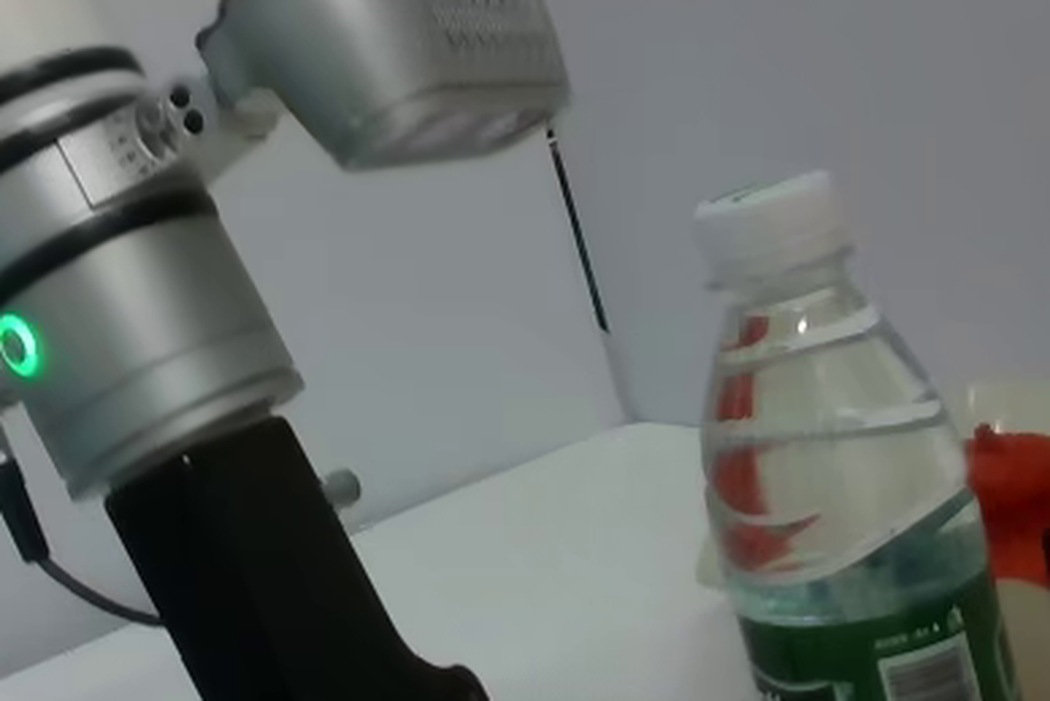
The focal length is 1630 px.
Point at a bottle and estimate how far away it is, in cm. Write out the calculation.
Position in the image: (859, 602)
Opposite edges: (726, 589), (984, 528)
Size in pixels = sqrt((984 - 726)^2 + (589 - 528)^2) = 265 px
Real size: about 5.9 cm
Distance from the camera = focal length * real size / size in pixels = 1630 * 5.9 / 265 = 36.3 cm
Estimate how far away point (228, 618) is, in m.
0.342
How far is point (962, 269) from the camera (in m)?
0.688
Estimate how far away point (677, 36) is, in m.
0.799
